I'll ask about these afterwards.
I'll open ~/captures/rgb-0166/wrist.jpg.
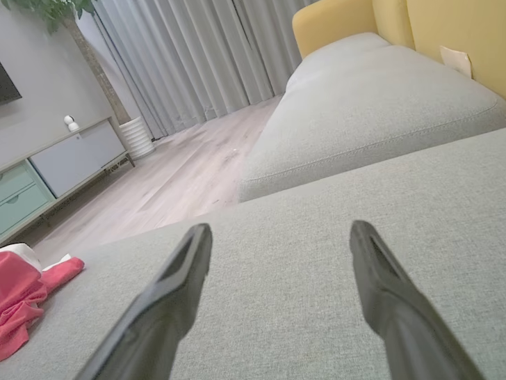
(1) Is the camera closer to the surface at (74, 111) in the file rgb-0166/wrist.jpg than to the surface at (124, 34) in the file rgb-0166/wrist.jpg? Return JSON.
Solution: {"result": true}
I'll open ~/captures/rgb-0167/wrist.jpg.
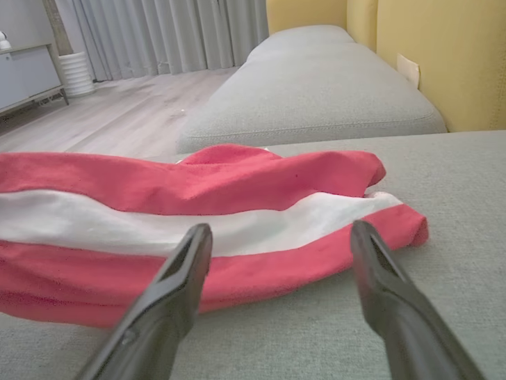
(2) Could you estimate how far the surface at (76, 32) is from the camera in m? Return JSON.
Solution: {"result_m": 3.86}
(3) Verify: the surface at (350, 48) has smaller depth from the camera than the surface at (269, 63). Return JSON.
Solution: {"result": false}
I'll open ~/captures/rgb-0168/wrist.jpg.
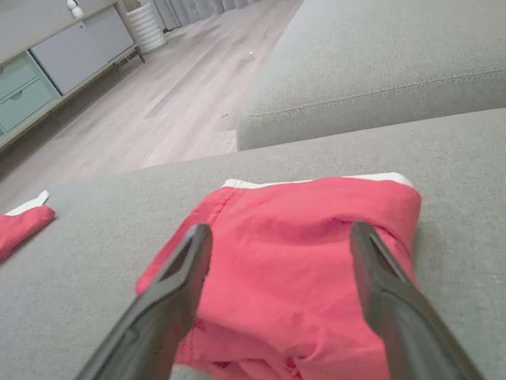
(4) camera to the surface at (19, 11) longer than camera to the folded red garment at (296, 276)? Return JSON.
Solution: {"result": true}
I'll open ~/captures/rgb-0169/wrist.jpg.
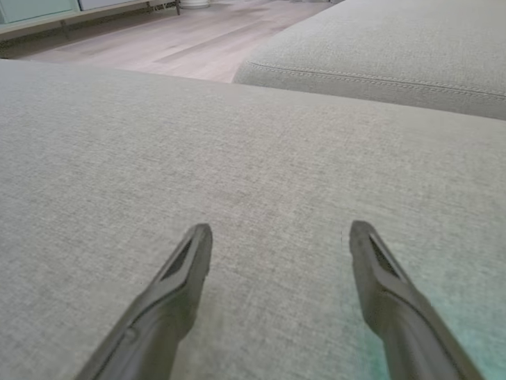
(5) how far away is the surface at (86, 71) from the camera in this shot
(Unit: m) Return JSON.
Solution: {"result_m": 0.34}
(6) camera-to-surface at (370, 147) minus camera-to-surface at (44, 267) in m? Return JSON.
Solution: {"result_m": 0.06}
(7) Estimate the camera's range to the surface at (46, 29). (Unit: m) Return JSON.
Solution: {"result_m": 2.39}
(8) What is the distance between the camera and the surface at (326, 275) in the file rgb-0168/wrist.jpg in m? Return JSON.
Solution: {"result_m": 0.18}
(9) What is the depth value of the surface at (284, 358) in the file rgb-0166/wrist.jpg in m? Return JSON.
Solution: {"result_m": 0.23}
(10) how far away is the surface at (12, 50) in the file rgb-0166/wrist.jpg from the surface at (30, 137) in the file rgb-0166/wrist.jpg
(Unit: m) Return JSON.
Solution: {"result_m": 0.73}
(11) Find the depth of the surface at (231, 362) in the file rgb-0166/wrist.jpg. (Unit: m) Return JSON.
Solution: {"result_m": 0.24}
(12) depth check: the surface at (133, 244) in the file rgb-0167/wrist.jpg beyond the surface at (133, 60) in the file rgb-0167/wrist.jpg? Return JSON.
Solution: {"result": false}
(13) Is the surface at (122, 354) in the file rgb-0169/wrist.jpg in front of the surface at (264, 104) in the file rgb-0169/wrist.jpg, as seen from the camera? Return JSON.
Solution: {"result": true}
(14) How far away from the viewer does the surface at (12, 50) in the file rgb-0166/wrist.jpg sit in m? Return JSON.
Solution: {"result_m": 2.92}
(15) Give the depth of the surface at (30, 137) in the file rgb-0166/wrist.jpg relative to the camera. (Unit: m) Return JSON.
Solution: {"result_m": 2.87}
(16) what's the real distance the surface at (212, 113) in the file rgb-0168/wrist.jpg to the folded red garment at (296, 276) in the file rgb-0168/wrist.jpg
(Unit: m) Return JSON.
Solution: {"result_m": 1.53}
